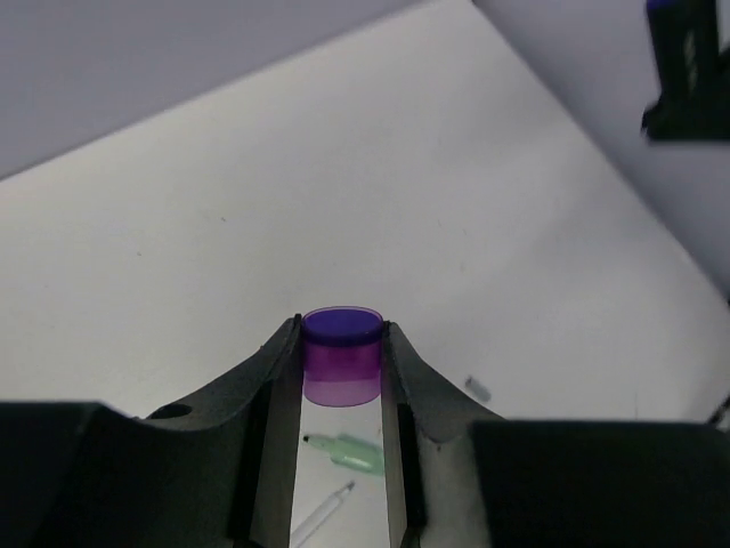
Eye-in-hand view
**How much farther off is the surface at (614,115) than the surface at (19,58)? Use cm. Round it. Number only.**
27

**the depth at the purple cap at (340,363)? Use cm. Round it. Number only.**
14

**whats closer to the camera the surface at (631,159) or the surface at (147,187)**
surface at (147,187)

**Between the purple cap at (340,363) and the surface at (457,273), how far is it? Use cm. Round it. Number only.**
42

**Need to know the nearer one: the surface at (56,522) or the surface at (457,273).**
surface at (56,522)

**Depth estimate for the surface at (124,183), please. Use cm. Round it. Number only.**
49

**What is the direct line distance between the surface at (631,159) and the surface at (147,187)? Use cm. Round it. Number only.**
67

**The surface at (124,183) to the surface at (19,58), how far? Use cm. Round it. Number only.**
14

